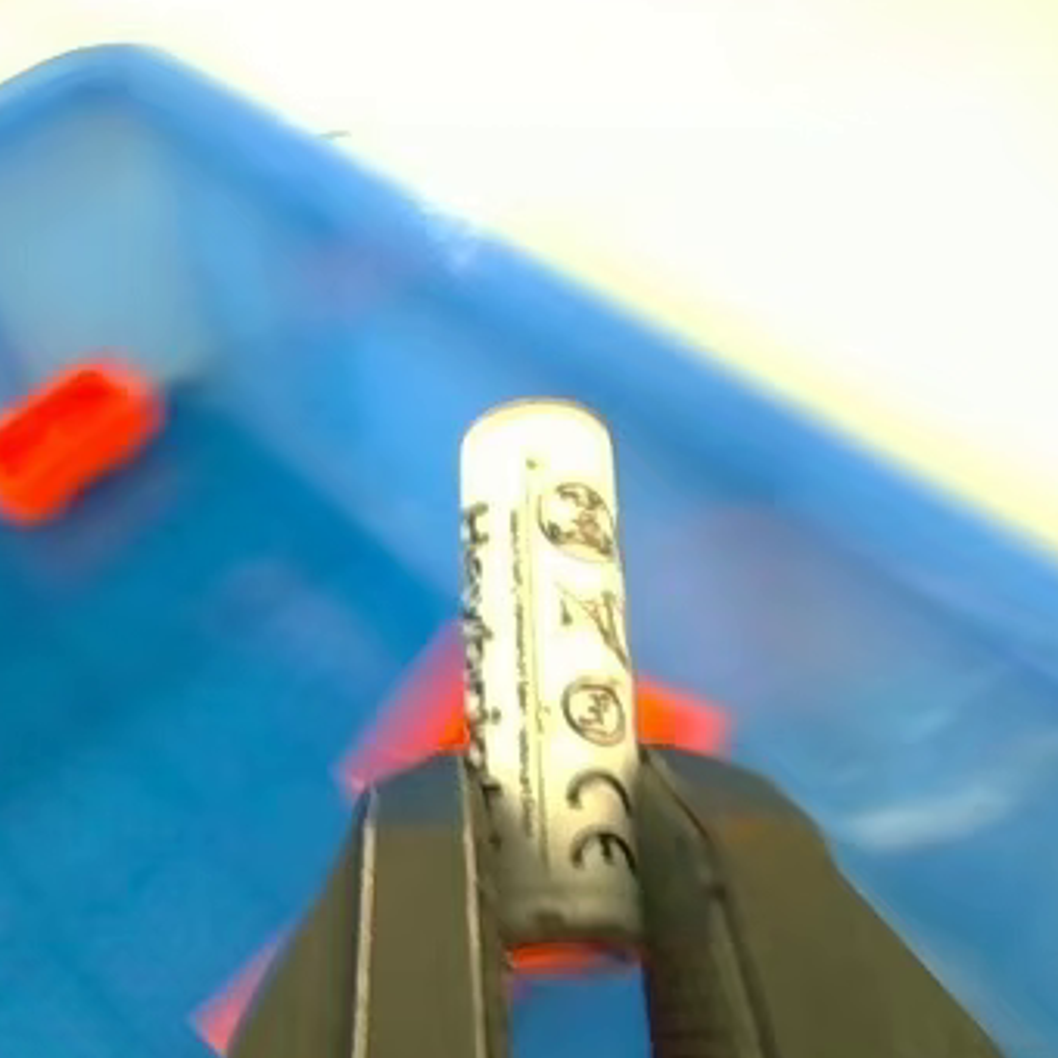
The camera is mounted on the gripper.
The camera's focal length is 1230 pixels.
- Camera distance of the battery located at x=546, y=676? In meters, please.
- 0.099 meters
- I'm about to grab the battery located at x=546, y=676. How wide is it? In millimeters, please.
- 14 millimeters
